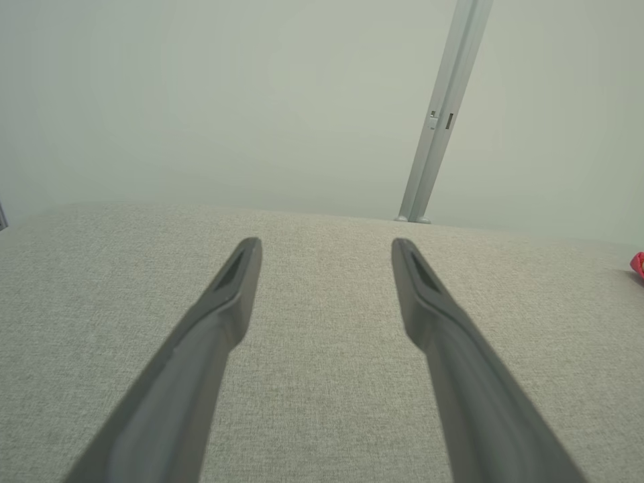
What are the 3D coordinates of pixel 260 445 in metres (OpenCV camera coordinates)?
(-0.038, 0.126, 0.203)

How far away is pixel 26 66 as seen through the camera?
59.7 centimetres

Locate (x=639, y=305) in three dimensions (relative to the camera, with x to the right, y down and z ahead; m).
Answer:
(0.386, 0.078, 0.389)

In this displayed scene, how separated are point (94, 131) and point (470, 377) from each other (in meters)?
0.840

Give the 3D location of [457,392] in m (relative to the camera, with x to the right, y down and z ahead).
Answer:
(0.027, 0.030, 0.065)

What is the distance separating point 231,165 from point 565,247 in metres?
0.661

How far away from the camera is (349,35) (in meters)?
0.624

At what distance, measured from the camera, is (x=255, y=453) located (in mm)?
199

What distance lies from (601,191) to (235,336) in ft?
3.609

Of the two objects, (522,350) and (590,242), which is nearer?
(522,350)

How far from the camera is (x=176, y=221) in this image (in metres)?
0.412

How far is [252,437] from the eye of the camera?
0.675ft

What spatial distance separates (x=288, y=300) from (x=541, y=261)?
1.198 feet

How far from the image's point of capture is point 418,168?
0.780m

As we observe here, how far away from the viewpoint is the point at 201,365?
0.067m

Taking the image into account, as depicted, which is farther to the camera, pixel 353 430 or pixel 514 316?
pixel 514 316

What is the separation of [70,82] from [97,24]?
0.132 meters

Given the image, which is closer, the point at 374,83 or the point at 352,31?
the point at 352,31

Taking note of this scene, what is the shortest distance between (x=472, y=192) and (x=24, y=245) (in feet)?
2.856

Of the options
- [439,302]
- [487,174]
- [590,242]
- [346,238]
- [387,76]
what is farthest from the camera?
[487,174]

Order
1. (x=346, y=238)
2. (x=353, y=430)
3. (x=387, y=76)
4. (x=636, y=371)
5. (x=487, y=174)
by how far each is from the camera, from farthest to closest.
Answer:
1. (x=487, y=174)
2. (x=387, y=76)
3. (x=346, y=238)
4. (x=636, y=371)
5. (x=353, y=430)

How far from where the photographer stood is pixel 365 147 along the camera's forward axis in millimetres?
743

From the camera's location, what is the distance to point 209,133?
0.697 metres
